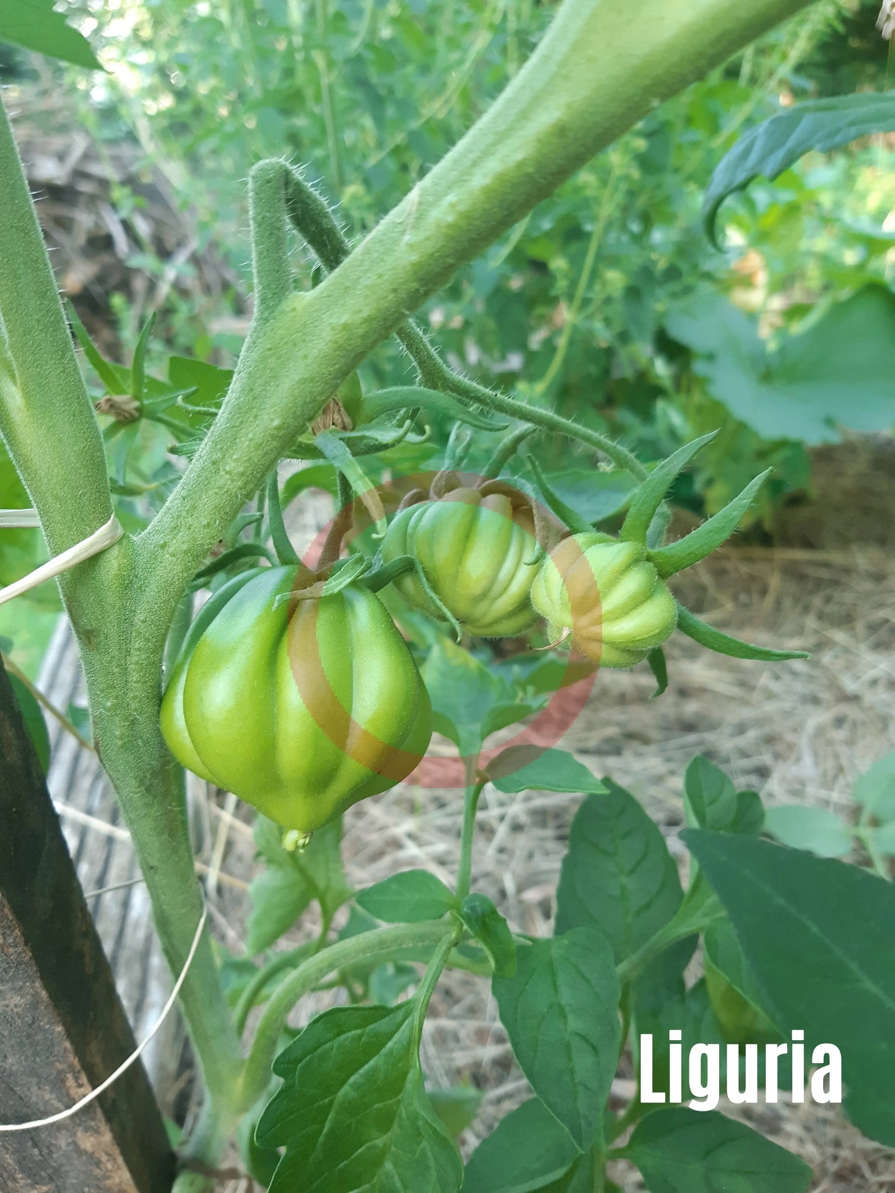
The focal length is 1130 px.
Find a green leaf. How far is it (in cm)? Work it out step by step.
Location: (566, 1026)
Edge pixels: (556, 938), (583, 1150)
Span in pixels = sqrt((583 - 556)^2 + (1150 - 938)^2) = 214 px
True span: about 6.1 cm
Depth = focal length * true span / span in pixels = 1130 * 6.1 / 214 = 32.2 cm
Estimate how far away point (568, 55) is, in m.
0.213
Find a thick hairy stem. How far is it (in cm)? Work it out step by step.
Location: (153, 814)
Edge pixels: (100, 566), (229, 1124)
Span in pixels = sqrt((229 - 100)^2 + (1124 - 566)^2) = 573 px
True span: about 15.4 cm
Depth = focal length * true span / span in pixels = 1130 * 15.4 / 573 = 30.4 cm
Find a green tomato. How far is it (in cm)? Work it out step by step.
Location: (295, 698)
Edge pixels: (180, 655), (423, 748)
Span in pixels = sqrt((423 - 180)^2 + (748 - 655)^2) = 260 px
True span: about 6.0 cm
Depth = focal length * true span / span in pixels = 1130 * 6.0 / 260 = 26.1 cm
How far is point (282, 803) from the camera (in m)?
0.269
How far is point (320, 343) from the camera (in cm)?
24.1
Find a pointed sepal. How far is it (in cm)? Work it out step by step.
Location: (729, 641)
Edge pixels: (678, 623), (808, 657)
Span in pixels = sqrt((808 - 678)^2 + (657 - 623)^2) = 134 px
True span: about 3.2 cm
Depth = focal length * true span / span in pixels = 1130 * 3.2 / 134 = 27.0 cm
